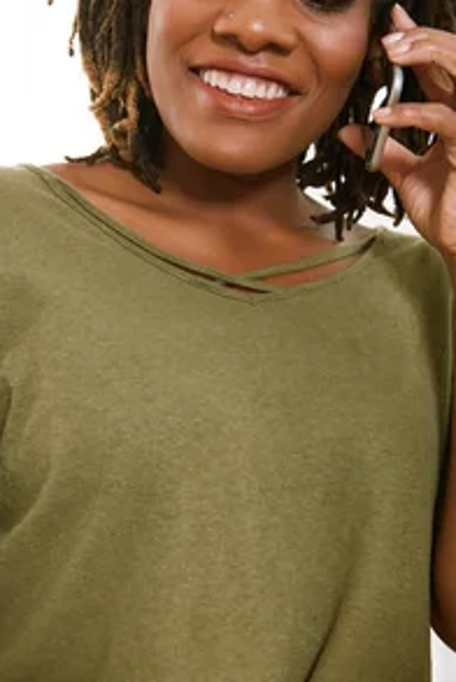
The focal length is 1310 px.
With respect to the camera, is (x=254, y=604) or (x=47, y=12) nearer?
(x=254, y=604)

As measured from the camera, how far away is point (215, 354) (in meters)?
0.96

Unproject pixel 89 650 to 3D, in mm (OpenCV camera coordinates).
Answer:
(-95, 213, 893)

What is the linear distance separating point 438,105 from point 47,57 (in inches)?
136

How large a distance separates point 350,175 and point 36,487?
0.51 m

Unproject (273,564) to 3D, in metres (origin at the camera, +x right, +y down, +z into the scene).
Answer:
(0.03, 0.16, 0.93)

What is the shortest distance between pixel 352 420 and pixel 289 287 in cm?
13

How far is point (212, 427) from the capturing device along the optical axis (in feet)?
3.03

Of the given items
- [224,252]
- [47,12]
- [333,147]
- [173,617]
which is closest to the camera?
[173,617]

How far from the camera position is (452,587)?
1.01m

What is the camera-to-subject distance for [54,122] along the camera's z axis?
435 centimetres

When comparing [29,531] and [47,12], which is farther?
[47,12]

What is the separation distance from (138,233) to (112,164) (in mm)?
134

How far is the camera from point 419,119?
104 cm

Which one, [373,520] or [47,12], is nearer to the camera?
[373,520]

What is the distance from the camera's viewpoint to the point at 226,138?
105cm

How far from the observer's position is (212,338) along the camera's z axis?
970mm

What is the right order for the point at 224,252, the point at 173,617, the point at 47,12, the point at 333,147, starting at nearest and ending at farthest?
1. the point at 173,617
2. the point at 224,252
3. the point at 333,147
4. the point at 47,12

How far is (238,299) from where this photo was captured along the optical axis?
101cm

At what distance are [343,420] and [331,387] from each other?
3cm

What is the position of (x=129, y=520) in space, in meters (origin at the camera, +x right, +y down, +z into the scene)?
(-0.07, 0.12, 0.90)

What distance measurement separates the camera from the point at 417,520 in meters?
1.01

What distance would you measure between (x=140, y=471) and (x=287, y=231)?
345 millimetres
